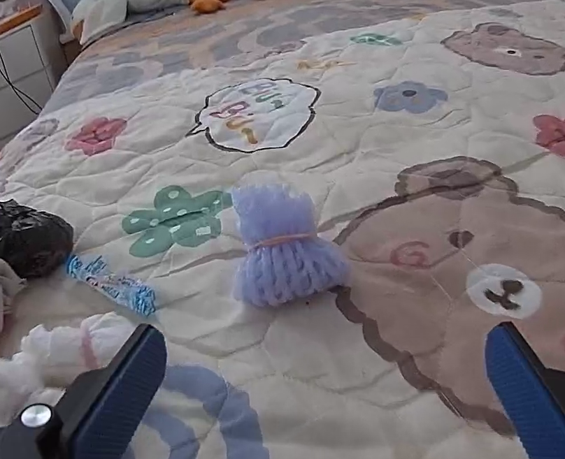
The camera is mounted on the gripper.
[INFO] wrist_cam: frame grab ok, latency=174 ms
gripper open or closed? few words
Open, jaws wide apart
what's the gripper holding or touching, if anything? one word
Nothing
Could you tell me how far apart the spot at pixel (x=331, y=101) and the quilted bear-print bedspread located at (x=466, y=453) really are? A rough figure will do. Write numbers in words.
thirty-nine centimetres
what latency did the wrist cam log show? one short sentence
The logged latency was 174 ms.
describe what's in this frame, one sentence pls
A gripper is over a quilted bedspread printed with bears and flowers, with a banded lavender mesh bundle in the middle and a blue wrapper, a white bundle and a black plastic bundle on the left.
